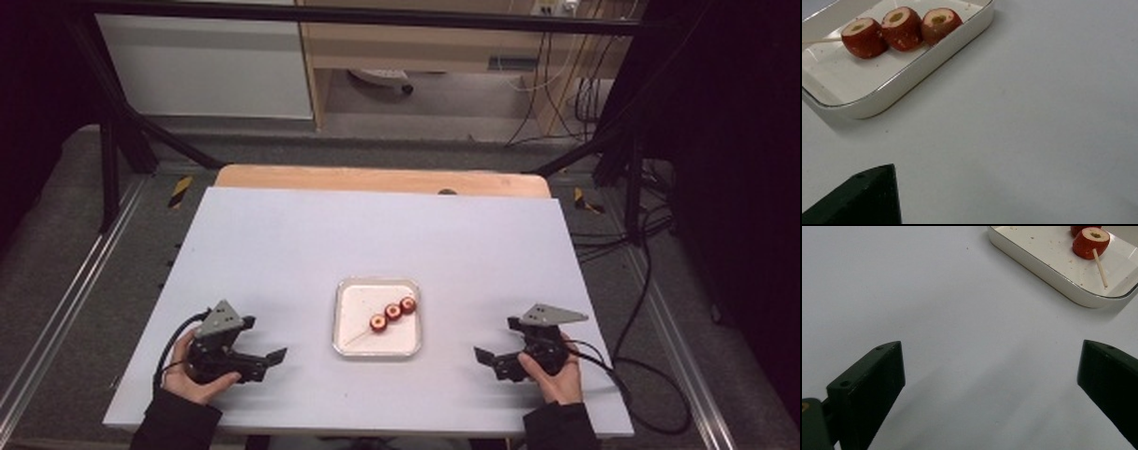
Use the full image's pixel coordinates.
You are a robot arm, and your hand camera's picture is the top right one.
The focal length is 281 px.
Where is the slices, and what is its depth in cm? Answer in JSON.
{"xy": [900, 25], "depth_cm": 19.8}
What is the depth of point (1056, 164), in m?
0.133
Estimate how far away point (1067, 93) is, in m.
0.157
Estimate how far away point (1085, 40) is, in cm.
18.1
